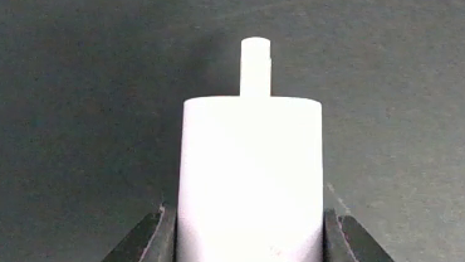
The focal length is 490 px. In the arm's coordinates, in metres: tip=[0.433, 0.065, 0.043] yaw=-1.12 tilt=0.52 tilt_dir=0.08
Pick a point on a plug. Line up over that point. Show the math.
Plug: at (251, 193)
Where the gripper would land: (249, 241)
Error right in the picture ≈ -0.001 m
Error up in the picture ≈ 0.012 m
Picture right, in the arm's axes = (cos(yaw), sin(yaw)) = (cos(-1.12), sin(-1.12)) = (0.436, -0.900)
Picture up, in the arm's axes = (-sin(yaw), cos(yaw)) = (0.900, 0.436)
Move = error right * picture right + error up * picture up = -0.001 * (0.436, -0.900) + 0.012 * (0.900, 0.436) = (0.010, 0.006) m
Target = tip + move = (0.433, 0.065) + (0.010, 0.006) = (0.443, 0.071) m
Length of the move = sqrt(0.010^2 + 0.006^2) = 0.012 m
Lined up already (within 0.02 m)? 0.012 < 0.02, so yes
